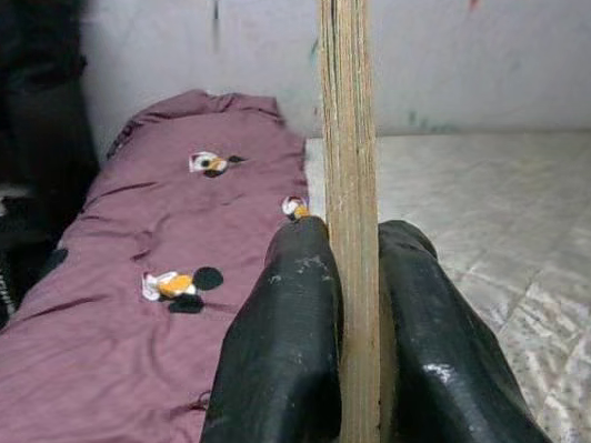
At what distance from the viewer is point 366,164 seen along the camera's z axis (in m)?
0.081

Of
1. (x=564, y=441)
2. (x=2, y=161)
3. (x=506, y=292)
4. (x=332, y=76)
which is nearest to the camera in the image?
(x=332, y=76)

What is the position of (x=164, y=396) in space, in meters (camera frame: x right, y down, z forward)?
(-0.150, 0.203, 0.534)

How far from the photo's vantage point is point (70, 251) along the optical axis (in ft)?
2.705

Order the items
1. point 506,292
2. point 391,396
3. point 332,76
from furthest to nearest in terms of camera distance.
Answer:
point 506,292, point 332,76, point 391,396

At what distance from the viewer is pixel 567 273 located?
0.751 metres

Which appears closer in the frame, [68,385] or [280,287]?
[280,287]

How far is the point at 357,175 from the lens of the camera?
8.1 cm

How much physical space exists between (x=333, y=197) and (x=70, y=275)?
2.558 feet

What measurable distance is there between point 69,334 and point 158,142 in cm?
59.8

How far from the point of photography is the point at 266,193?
95.4 centimetres

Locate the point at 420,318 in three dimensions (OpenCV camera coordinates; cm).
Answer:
(1.8, 1.4, 6.4)

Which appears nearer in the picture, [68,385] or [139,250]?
[68,385]

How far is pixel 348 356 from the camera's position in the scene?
0.243 feet

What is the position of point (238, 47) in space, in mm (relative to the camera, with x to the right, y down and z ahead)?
(-157, -482, 1248)

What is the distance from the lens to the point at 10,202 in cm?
105.3

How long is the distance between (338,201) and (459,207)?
948 mm

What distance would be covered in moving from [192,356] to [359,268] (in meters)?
0.558

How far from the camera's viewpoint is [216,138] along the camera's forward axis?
1163 millimetres

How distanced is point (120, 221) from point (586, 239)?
898 mm

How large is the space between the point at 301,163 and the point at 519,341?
0.661m

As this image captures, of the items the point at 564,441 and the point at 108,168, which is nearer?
the point at 564,441

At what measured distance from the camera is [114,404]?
0.533 meters
